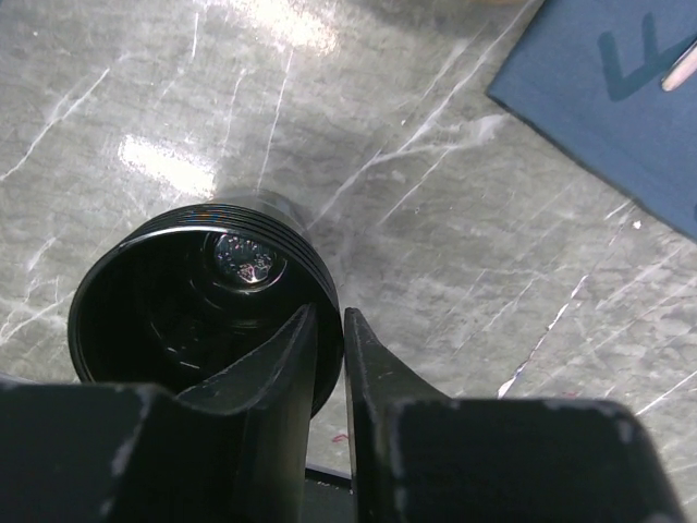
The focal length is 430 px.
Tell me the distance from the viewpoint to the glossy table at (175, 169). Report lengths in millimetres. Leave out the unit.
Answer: 231
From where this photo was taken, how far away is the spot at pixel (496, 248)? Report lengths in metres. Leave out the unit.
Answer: 0.265
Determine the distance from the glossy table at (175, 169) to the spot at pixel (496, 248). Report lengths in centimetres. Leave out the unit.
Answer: 19.3
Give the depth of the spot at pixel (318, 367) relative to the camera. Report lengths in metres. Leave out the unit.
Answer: 0.156
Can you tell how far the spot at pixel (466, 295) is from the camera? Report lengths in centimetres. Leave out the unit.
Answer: 27.5
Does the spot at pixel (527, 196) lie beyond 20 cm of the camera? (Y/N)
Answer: Y
